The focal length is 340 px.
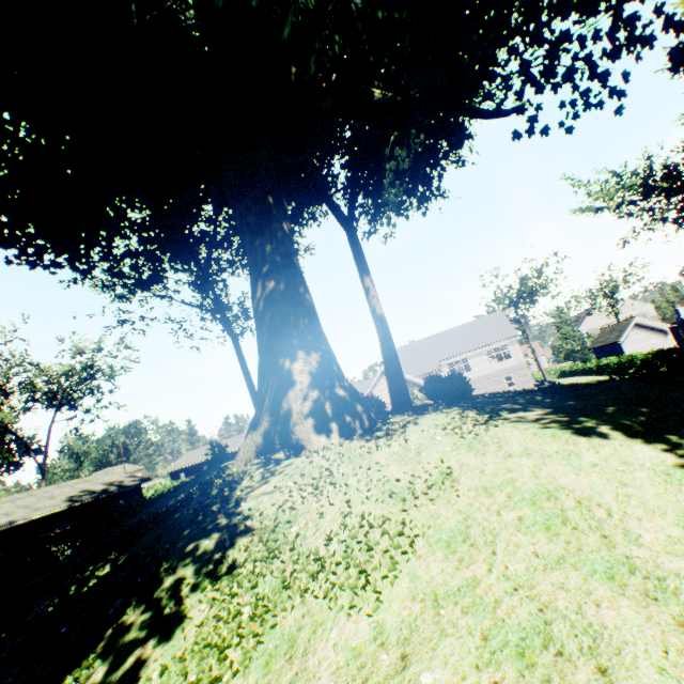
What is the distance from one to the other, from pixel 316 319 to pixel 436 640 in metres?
8.55

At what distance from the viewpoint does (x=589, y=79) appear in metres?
11.0

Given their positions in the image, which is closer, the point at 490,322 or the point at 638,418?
the point at 638,418

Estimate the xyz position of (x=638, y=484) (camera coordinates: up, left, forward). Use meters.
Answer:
(-1.95, -4.04, 4.66)

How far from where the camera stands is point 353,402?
398 inches

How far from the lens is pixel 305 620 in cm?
390

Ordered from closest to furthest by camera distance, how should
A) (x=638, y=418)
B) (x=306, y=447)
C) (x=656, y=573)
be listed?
1. (x=656, y=573)
2. (x=638, y=418)
3. (x=306, y=447)

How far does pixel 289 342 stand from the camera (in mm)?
9945

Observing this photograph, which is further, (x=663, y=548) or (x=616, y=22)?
(x=616, y=22)

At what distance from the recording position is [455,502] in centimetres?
510

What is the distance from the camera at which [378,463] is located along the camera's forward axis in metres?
7.02

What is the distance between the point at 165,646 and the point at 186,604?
0.55 meters

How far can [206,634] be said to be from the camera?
4297 mm

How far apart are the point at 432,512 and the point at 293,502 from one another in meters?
2.78

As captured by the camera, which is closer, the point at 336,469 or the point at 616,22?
the point at 336,469

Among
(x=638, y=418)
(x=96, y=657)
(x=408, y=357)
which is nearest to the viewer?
(x=96, y=657)

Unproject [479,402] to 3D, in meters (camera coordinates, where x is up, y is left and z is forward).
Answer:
(-1.85, -4.22, 10.50)

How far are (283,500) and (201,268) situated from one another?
785 inches

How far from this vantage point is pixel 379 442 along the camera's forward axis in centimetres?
814

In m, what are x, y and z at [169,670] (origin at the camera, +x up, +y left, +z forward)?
(-3.90, 2.05, 4.06)

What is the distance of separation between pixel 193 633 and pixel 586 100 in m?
16.8

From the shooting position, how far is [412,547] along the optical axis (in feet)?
14.6

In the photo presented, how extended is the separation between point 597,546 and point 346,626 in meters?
2.86
